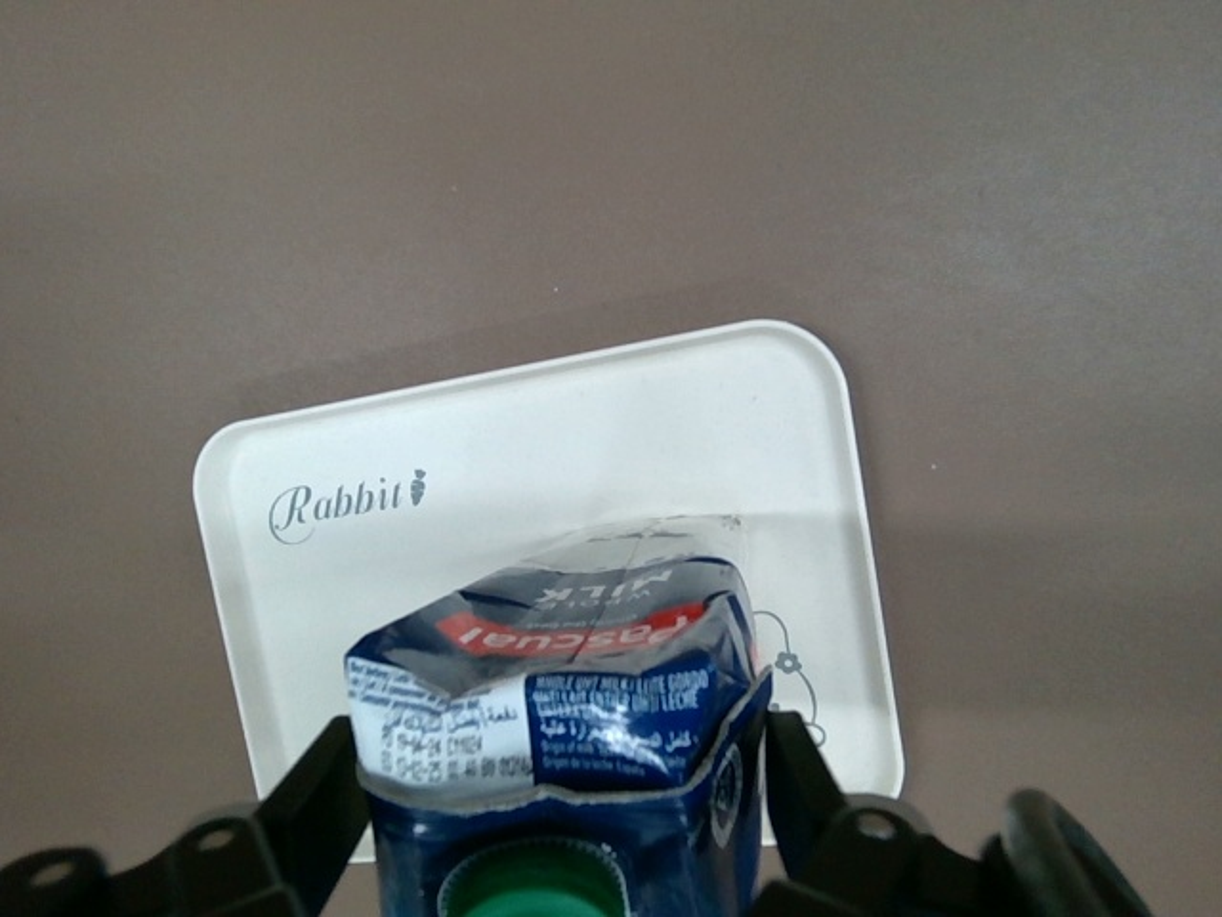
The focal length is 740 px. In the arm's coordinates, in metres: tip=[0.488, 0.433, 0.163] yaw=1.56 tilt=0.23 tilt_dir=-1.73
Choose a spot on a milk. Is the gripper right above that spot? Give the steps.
Milk: at (554, 738)
Going straight down, the gripper lands at: (566, 730)
Offset right in the image ≈ 0.011 m
Offset up in the image ≈ 0.018 m
Image right, in the arm's axes = (cos(yaw), sin(yaw)) = (cos(1.56), sin(1.56)) = (0.011, 1.000)
Image up, in the arm's axes = (-sin(yaw), cos(yaw)) = (-1.000, 0.011)
Move = offset right × image right + offset up × image up = 0.011 × (0.011, 1.000) + 0.018 × (-1.000, 0.011) = (-0.018, 0.011) m
Goal = tip + move = (0.488, 0.433) + (-0.018, 0.011) = (0.470, 0.444) m
Distance to move = √((-0.018)² + 0.011²) = 0.021 m
Lined up (within 0.02 m)? 0.021 ≥ 0.02, so no
